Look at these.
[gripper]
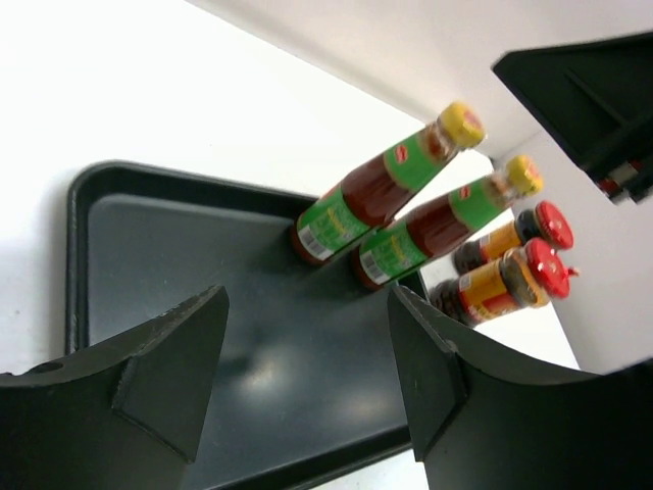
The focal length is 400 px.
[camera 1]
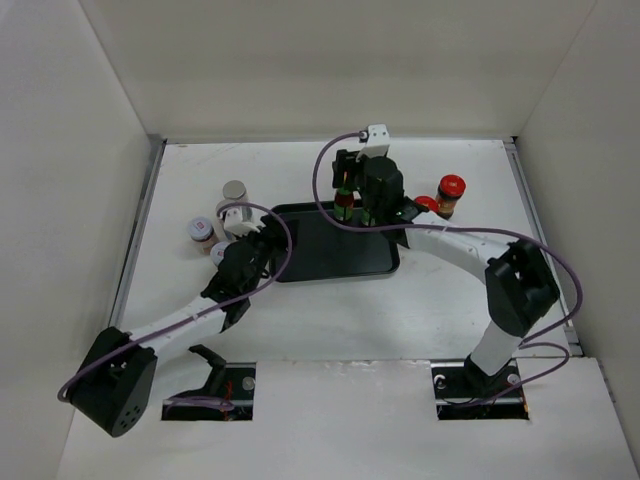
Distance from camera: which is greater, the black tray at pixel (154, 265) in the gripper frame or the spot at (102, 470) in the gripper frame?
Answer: The black tray at pixel (154, 265) in the gripper frame
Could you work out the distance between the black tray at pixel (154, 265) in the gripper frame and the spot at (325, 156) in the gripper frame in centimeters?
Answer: 26.0 cm
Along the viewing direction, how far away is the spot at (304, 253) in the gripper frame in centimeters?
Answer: 37.1 cm
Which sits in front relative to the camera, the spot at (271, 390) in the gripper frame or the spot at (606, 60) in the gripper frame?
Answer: The spot at (606, 60) in the gripper frame
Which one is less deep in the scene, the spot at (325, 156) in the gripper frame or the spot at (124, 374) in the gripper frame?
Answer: The spot at (124, 374) in the gripper frame
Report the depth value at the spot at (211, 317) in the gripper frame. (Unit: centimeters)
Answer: 13.0 cm
